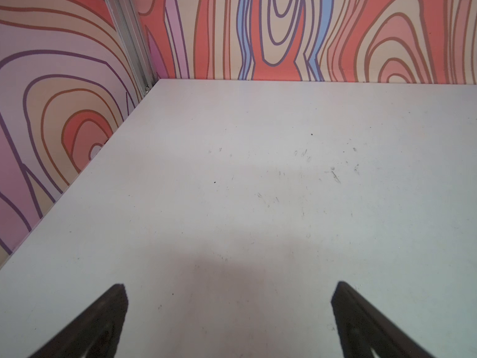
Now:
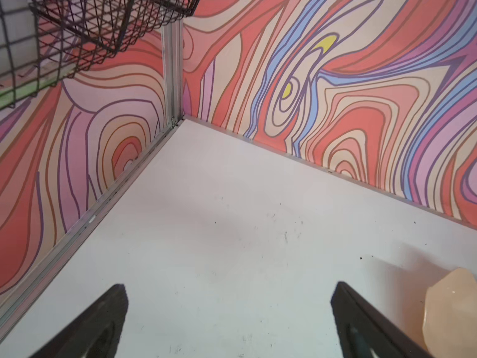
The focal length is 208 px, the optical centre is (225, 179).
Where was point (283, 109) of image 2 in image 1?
[281, 12]
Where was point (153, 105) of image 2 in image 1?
[110, 69]
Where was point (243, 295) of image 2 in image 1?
[286, 285]
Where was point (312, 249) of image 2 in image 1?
[386, 182]
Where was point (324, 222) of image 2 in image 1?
[391, 140]
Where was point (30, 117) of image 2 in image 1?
out of view
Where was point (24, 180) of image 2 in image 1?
out of view
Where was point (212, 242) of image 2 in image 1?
[214, 211]
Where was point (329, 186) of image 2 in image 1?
[378, 97]
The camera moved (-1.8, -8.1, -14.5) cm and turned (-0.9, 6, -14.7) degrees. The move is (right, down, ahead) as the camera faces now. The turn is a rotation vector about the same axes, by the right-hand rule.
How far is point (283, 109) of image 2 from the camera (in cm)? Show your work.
In image 1: (281, 12)
Lens distortion: small, but non-square pixels can throw off triangulation
Depth by eye ≈ 50.1 cm
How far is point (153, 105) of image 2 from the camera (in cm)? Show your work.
In image 1: (110, 69)
Lens distortion: small, but non-square pixels can throw off triangulation
Depth by eye ≈ 50.5 cm
